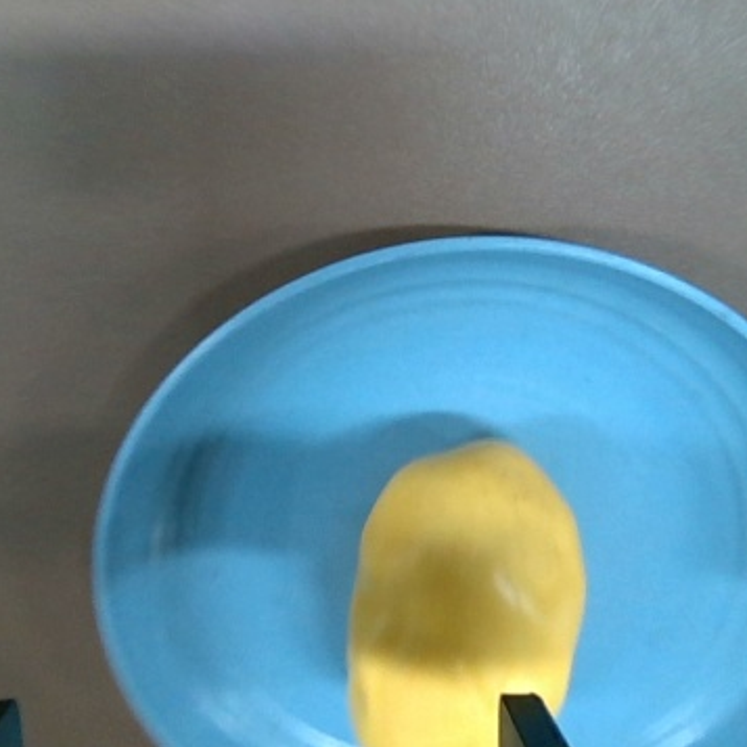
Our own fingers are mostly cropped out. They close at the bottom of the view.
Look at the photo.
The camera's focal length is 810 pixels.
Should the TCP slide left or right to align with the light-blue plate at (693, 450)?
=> right
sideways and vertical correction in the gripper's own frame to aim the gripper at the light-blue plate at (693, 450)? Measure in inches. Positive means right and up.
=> 4.3, 1.8
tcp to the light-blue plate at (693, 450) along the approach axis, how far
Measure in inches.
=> 1.9
